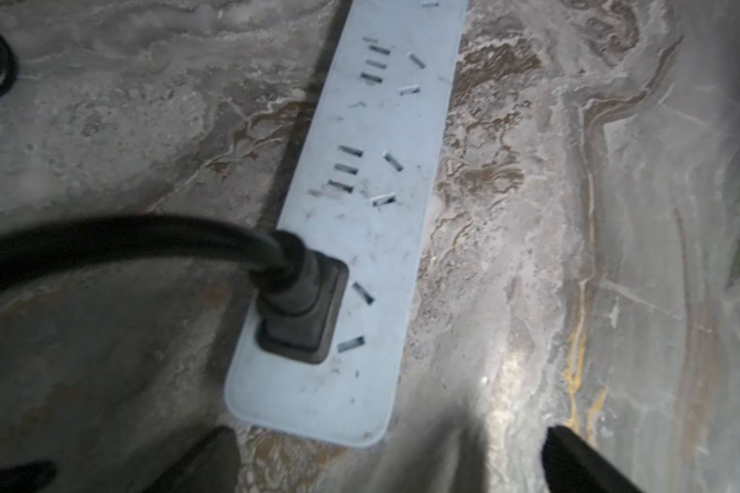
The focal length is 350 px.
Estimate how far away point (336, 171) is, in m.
0.11
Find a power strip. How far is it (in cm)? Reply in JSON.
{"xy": [354, 210], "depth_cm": 10.9}
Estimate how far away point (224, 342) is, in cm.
11.3
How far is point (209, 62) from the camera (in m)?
0.14
